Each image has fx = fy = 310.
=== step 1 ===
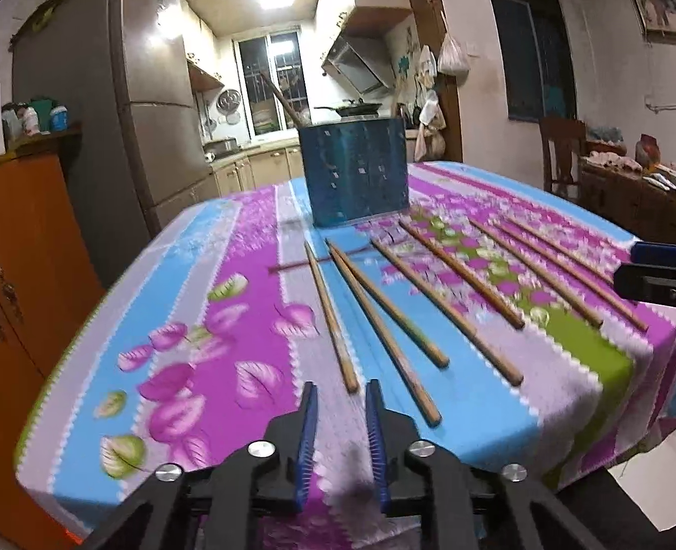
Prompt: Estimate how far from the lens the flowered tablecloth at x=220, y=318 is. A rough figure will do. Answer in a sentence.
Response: The camera is 26 cm from the flowered tablecloth at x=220, y=318.

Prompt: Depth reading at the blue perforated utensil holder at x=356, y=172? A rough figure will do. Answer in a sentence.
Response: That's 39 cm.

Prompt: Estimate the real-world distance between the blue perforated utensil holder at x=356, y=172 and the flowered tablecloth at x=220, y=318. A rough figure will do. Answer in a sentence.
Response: My estimate is 25 cm.

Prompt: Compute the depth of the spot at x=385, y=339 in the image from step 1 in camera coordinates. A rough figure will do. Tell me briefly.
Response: Estimated at 20 cm.

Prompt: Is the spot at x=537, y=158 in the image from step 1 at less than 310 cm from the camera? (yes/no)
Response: yes

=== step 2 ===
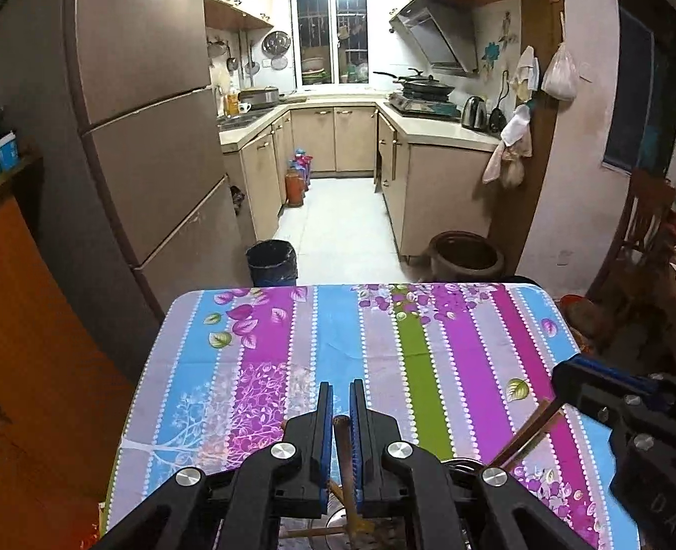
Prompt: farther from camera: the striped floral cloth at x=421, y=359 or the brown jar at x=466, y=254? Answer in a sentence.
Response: The brown jar is more distant.

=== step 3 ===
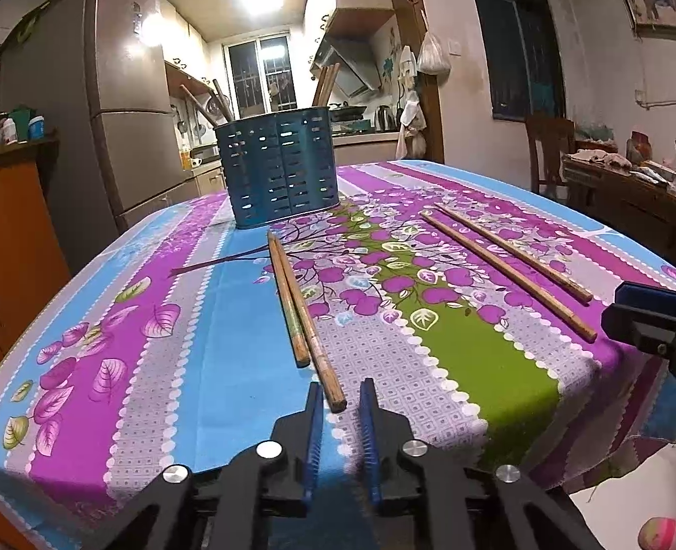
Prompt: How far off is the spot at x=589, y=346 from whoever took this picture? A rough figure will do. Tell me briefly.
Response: Somewhere near 13 cm.

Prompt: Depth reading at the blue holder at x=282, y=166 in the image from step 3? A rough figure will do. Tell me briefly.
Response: Roughly 37 cm from the viewpoint.

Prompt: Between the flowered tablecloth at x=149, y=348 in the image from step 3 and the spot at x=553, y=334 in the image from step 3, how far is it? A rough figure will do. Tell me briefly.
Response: Close to 26 cm.

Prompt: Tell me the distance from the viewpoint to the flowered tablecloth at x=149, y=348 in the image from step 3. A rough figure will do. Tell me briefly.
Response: Around 18 cm.

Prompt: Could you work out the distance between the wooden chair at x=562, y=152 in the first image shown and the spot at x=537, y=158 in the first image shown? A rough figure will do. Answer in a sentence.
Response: I get 20 cm.

